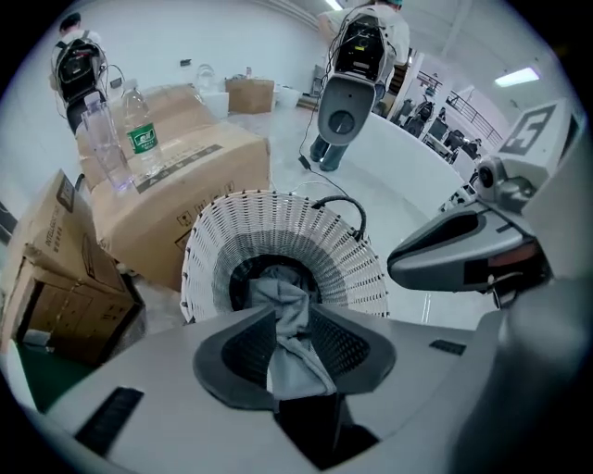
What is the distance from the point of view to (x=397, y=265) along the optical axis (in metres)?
0.09

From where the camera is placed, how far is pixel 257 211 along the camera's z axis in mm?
355

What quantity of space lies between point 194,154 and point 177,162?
5.2 cm

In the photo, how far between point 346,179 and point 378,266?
112.2 cm

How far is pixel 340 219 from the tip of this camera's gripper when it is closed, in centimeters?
24.5

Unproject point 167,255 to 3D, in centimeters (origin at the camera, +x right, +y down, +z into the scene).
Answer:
(-33.5, 5.2, 29.9)

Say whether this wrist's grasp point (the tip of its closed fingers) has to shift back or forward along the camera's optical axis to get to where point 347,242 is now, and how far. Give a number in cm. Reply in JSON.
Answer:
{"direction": "forward", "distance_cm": 21.6}

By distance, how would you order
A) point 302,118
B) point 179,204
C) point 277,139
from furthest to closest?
point 302,118 > point 277,139 > point 179,204

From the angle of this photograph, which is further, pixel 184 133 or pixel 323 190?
pixel 323 190

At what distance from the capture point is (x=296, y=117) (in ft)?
6.93

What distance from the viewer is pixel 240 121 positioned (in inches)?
66.67

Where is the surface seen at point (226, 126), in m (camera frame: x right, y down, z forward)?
(-0.254, -0.427, 0.426)

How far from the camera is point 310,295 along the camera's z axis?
0.48 m

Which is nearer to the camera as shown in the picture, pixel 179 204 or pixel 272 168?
pixel 179 204

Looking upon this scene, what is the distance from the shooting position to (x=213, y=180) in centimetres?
32.3

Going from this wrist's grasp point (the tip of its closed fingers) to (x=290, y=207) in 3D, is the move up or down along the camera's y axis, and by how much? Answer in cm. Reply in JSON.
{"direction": "up", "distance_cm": 12.7}

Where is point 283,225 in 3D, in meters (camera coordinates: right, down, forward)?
(-0.027, -0.033, 0.403)

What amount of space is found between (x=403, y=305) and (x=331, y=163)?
3.931 feet

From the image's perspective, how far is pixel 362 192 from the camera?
1.12 metres

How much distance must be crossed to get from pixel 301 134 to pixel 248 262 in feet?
6.07

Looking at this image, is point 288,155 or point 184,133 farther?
point 288,155

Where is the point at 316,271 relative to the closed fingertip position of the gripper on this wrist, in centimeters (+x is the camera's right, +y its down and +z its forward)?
(8.0, 7.5, 38.8)

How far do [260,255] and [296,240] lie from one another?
0.16m

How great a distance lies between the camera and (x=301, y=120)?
6.573 feet

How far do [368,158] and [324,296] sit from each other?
144.2 centimetres

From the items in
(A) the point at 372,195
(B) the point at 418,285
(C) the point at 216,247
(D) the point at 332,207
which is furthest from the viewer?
(A) the point at 372,195

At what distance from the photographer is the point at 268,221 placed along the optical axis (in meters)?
0.39
